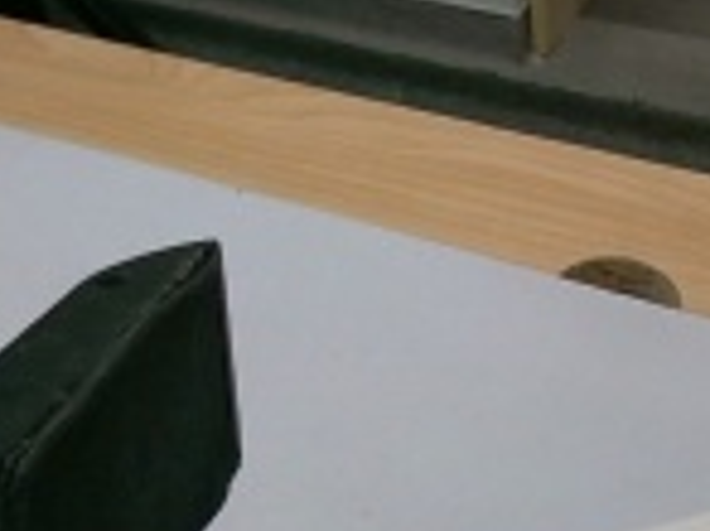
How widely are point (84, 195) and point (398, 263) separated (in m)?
0.135

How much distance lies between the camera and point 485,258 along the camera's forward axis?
37.2cm

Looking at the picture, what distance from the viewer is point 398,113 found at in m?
0.483

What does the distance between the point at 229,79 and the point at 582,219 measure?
7.84 inches

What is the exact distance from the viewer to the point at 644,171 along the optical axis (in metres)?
0.425

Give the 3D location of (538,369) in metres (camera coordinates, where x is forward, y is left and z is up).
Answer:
(0.328, -0.058, -0.033)

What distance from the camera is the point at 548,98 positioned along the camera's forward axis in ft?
5.143

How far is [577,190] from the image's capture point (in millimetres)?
425

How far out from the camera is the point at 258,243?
39.7cm

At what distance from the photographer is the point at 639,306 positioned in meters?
0.342

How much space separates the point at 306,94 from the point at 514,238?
0.145 m

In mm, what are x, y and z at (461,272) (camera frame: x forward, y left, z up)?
(368, -38, -2)

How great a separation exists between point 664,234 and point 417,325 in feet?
0.371

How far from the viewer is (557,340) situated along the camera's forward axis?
1.103ft

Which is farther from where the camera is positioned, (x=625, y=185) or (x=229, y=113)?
(x=229, y=113)

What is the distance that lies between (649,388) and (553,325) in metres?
0.041

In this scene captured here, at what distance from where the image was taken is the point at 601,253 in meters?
0.396

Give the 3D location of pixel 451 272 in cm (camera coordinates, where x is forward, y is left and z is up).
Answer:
(36.9, -3.5, -0.2)

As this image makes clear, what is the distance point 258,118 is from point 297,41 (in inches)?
51.03
